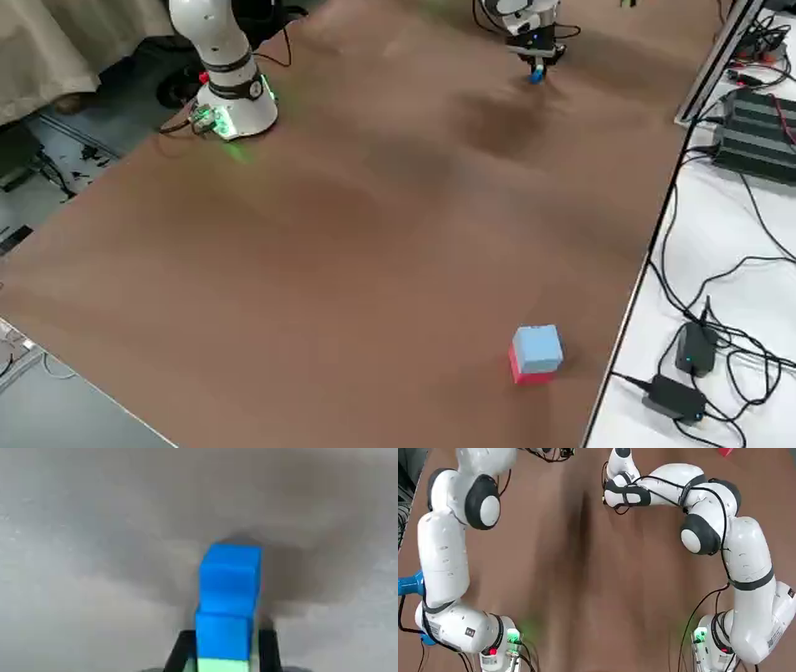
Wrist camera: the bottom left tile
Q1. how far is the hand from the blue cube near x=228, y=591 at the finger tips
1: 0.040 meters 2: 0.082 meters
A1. 1

